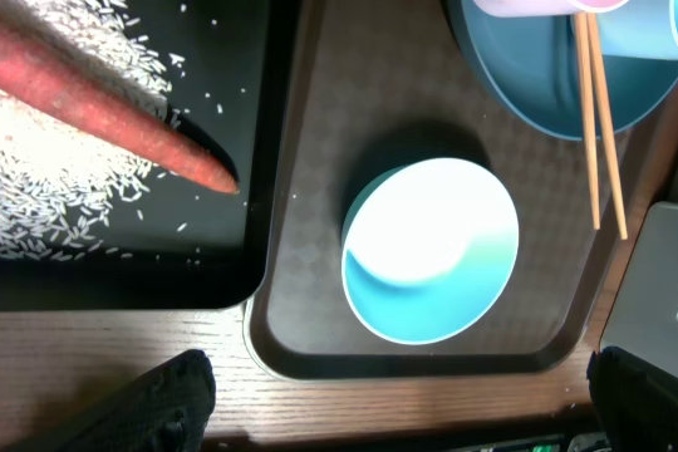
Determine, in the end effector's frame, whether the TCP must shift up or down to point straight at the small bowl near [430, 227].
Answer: down
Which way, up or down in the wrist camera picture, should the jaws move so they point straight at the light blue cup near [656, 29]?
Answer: up
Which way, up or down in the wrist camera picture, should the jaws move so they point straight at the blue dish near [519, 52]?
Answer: up
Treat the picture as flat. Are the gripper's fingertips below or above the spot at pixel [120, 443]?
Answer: above
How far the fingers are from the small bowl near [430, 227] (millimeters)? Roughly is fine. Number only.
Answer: 201
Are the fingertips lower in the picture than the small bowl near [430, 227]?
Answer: yes
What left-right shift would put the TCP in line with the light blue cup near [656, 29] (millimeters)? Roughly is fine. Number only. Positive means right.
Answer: 145
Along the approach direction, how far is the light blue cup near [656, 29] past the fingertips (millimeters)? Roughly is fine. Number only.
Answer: 181
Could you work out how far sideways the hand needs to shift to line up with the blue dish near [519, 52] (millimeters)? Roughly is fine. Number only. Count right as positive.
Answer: 84
